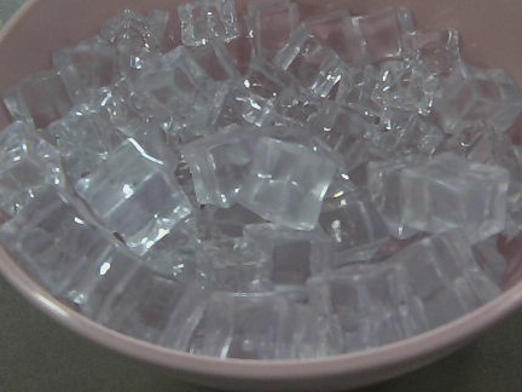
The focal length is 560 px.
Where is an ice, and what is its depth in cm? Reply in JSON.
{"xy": [284, 186], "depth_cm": 18.0}
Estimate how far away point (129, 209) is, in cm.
16.2
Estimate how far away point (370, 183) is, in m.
0.183
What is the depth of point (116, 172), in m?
0.166
